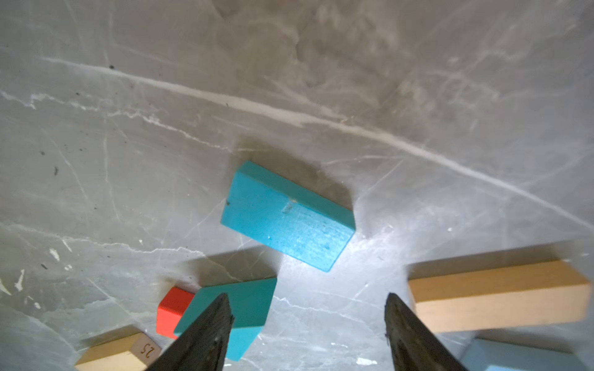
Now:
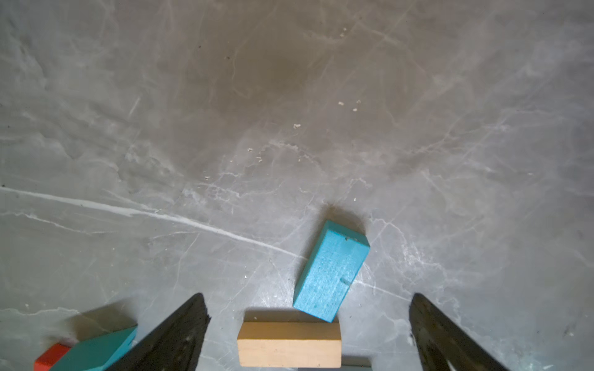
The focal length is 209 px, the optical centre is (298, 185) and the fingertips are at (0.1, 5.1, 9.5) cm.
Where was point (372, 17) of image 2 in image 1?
out of view
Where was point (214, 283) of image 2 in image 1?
[397, 236]
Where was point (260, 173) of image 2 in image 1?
[558, 54]
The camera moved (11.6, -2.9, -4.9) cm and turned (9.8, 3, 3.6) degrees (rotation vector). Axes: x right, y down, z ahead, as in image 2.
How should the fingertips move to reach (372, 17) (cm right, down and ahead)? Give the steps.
Same point in image 1: out of view, so can't triangulate
Depth by eye ≈ 11.6 cm
Right of the camera ≈ 4.1 cm
Down from the camera ≈ -8.7 cm
Offset = (right, down, depth) - fingertips = (4.1, -8.7, 11.6) - (0.1, 5.1, 9.5) = (4.0, -13.8, 2.1) cm
If I closed now, would that point be between the fingertips? no
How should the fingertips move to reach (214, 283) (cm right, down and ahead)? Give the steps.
Same point in image 1: (397, 236)
Lens distortion: small
With the camera's turn undone = (397, 236) rotated by (-9.8, -3, -3.6) degrees = (393, 268)
Parallax in x = 393 - 214 = 179 px
Pixels from centre = 393 - 298 = 95 px
Depth = (focal length · move right - pixels from centre · move ahead) / parallax = (209 · 11.6 - 95 · (-4.9)) / 179 = (2424.4 - (-465.5)) / 179 = 2889.9 / 179 = 16.1 cm
Right of the camera ≈ -6.5 cm
Down from the camera ≈ 7.1 cm
Offset = (right, down, depth) - fingertips = (-6.5, 7.1, 16.1) - (0.1, 5.1, 9.5) = (-6.6, 2.0, 6.6) cm
If I closed now, would that point be between the fingertips? no
